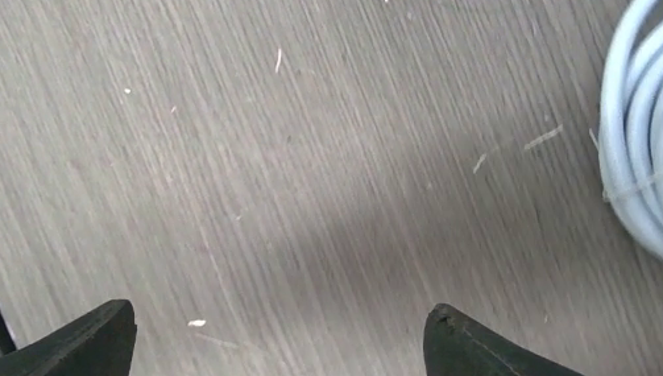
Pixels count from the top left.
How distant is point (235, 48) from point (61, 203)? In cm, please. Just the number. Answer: 11.1
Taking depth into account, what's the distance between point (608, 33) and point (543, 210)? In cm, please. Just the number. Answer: 7.3
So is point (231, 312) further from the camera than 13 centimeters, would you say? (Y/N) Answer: Y.
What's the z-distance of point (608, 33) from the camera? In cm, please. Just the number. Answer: 23.8
